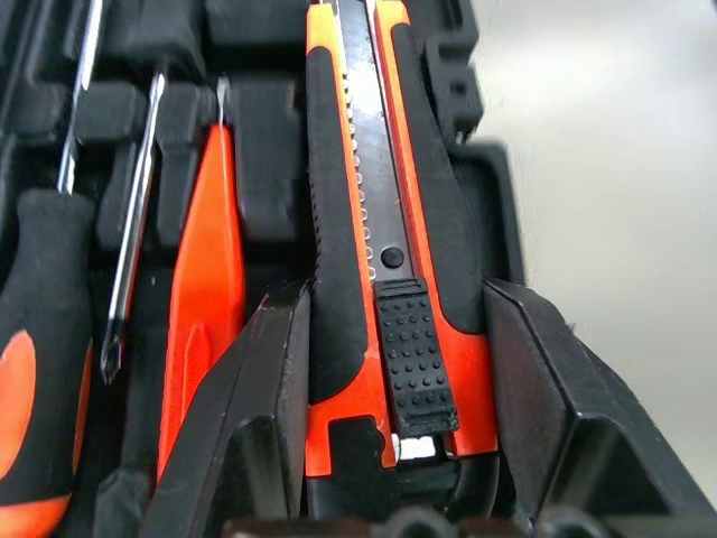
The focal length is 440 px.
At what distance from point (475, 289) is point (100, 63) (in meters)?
0.13

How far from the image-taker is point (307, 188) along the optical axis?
0.12 m

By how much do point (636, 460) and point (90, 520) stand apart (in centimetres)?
10.5

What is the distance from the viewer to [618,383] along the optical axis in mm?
65

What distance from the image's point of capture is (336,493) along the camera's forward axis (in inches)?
3.34

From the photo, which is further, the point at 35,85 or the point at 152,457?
the point at 35,85

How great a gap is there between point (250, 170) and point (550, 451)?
93 millimetres

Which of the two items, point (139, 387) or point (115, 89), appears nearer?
point (139, 387)

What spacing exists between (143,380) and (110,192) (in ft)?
0.17

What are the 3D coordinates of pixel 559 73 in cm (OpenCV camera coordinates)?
(7.3, -7.1, 15.8)

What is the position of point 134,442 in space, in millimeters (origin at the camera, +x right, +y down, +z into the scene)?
(-49, 38, 97)

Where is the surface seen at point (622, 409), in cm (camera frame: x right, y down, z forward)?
(3.7, 2.0, 6.1)

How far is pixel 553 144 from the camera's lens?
0.15 m

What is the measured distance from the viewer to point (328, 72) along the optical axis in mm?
124

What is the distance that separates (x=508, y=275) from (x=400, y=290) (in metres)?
0.03

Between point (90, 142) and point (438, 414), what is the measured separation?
11.4cm

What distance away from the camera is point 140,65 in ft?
0.43

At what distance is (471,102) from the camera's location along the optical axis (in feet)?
0.40

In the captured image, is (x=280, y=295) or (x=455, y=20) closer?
(x=280, y=295)

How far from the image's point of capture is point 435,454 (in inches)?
3.51

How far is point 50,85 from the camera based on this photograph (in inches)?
4.99
